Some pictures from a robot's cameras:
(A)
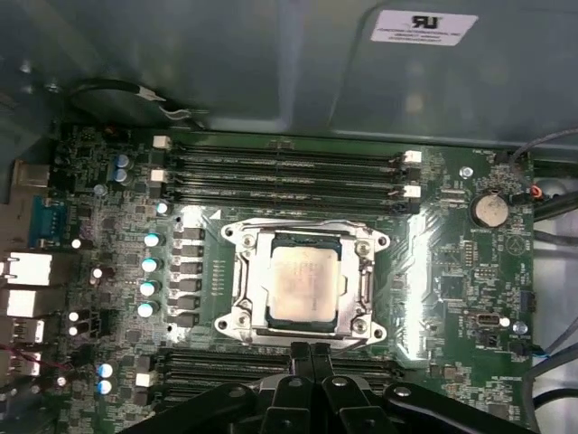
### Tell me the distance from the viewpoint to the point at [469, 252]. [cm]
22

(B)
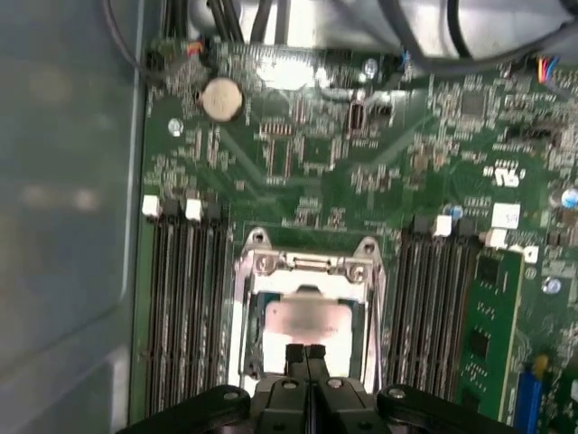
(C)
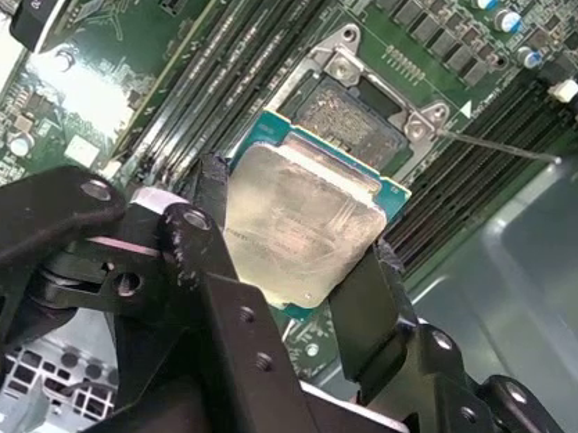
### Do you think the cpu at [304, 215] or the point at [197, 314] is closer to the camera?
point at [197, 314]

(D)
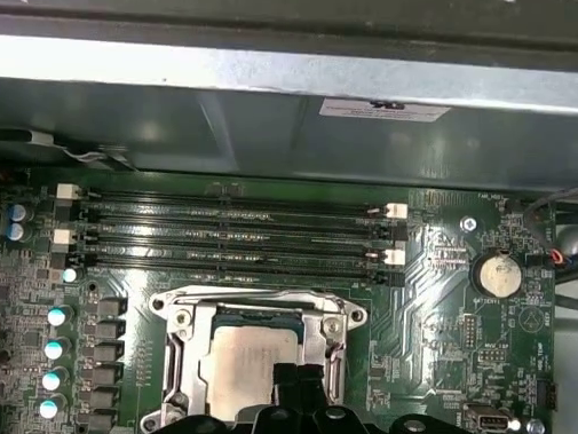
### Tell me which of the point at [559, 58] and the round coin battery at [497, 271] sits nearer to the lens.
point at [559, 58]

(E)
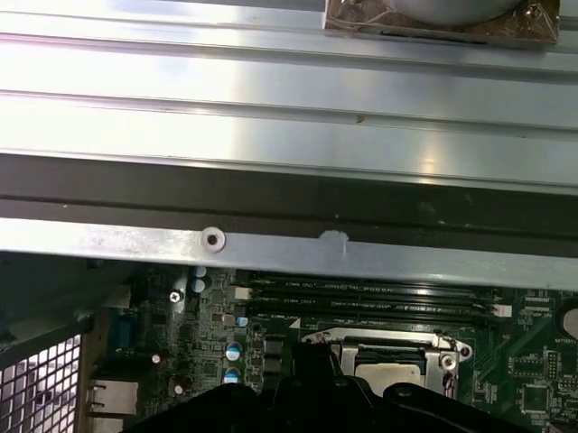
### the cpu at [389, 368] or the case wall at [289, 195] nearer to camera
case wall

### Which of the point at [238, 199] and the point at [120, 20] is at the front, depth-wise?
point at [238, 199]

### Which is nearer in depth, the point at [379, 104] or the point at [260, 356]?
point at [260, 356]

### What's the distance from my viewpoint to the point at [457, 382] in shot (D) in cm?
22

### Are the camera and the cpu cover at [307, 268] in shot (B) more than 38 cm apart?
nope

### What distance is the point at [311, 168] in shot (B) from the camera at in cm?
18

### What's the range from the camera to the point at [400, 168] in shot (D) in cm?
19

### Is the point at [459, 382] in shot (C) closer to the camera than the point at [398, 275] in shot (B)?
yep

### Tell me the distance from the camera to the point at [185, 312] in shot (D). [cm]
21

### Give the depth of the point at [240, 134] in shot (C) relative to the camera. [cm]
26

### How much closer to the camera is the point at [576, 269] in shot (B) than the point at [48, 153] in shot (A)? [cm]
4

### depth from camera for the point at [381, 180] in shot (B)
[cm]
18

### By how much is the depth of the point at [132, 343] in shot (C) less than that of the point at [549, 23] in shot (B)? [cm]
8

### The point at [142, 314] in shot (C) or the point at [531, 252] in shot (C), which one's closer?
point at [142, 314] in shot (C)

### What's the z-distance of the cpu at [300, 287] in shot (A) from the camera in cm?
21

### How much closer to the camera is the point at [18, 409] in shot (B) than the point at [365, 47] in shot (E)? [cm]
13

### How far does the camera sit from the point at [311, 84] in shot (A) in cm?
16

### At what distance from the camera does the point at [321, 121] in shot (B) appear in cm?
18

